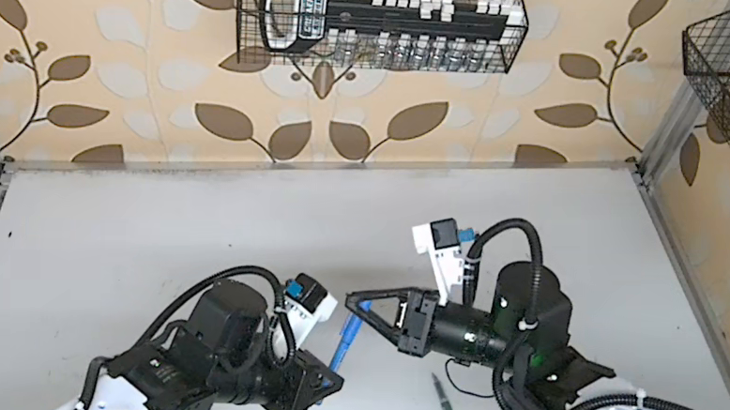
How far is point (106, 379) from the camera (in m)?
0.58
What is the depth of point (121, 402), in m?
0.56
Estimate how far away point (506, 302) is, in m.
0.65
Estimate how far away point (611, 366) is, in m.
0.64
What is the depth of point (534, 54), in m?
1.09
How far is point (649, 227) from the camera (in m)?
1.14
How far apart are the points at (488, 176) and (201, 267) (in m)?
0.66
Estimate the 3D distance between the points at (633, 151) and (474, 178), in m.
0.29
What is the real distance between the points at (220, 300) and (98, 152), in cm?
70.6
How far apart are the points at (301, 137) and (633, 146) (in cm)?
59.3
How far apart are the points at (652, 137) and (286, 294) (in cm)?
83.7
